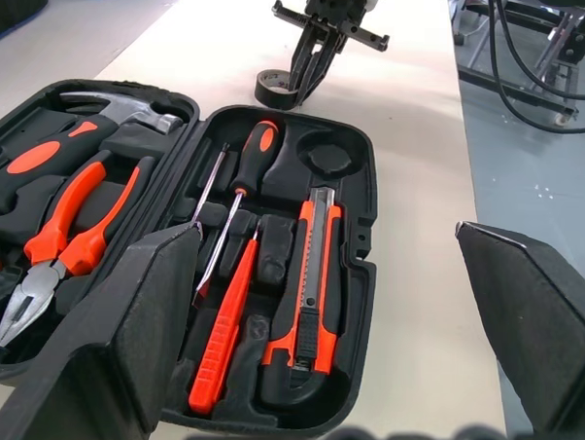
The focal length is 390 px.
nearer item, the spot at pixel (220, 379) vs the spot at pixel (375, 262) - the spot at pixel (220, 379)
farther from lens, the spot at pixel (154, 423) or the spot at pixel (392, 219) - the spot at pixel (392, 219)
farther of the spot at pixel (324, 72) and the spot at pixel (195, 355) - the spot at pixel (324, 72)
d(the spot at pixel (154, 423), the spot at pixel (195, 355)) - 5.5 in
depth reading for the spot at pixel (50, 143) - 11.2 in
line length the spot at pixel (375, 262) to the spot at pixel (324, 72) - 7.9 in
